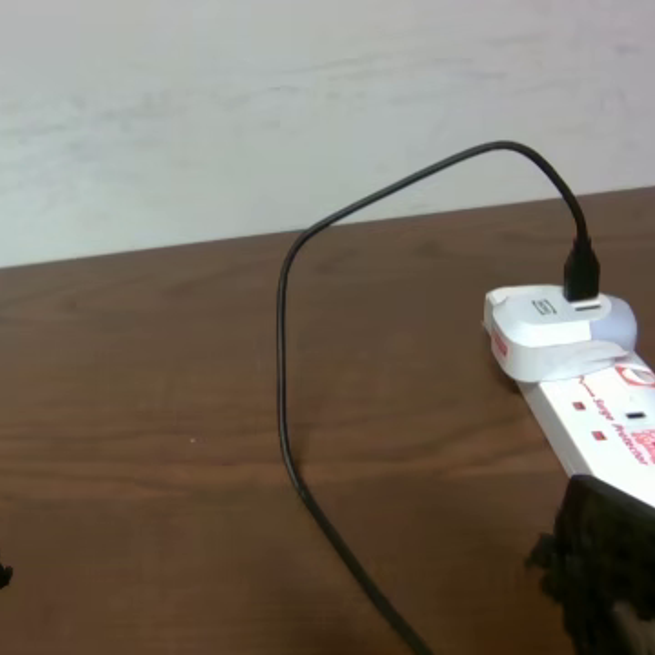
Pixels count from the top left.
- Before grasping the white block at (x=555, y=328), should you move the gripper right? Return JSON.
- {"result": true}
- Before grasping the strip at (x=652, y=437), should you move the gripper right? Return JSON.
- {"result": true}
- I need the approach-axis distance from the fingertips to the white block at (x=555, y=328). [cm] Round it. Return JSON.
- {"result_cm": 22}
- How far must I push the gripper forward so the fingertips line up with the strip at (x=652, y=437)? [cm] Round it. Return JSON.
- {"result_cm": 17}
